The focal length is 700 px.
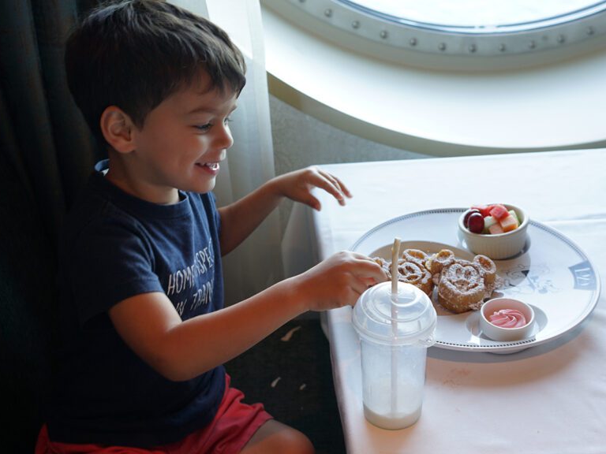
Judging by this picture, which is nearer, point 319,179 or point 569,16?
point 319,179

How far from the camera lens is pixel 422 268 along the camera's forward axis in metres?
0.99

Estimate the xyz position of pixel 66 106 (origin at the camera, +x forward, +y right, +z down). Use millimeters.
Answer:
(1267, -427, -217)

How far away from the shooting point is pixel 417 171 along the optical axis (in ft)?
4.33

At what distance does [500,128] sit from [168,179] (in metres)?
1.00

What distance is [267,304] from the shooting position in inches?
33.3

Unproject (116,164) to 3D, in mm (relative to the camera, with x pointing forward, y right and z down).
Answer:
(1005, -267, -90)

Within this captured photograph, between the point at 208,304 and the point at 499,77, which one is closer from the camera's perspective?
the point at 208,304

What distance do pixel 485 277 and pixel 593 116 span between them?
91cm

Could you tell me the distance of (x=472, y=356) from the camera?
2.82ft

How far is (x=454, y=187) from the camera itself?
49.6 inches

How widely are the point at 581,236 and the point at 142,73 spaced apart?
71 cm

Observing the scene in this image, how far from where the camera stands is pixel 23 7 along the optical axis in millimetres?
1161

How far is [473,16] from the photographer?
6.21ft

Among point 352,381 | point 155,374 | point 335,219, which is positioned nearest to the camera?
point 352,381

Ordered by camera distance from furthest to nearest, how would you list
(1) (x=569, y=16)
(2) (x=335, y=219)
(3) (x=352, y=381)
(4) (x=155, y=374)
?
(1) (x=569, y=16)
(2) (x=335, y=219)
(4) (x=155, y=374)
(3) (x=352, y=381)

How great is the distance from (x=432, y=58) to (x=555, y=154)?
1.89ft

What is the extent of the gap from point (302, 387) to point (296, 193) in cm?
64

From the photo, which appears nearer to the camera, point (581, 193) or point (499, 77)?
point (581, 193)

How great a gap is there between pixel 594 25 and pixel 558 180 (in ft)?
2.50

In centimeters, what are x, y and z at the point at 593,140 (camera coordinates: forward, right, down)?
(161, 68, -20)

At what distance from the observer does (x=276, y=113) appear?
5.37 feet

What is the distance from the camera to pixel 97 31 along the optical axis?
36.4 inches
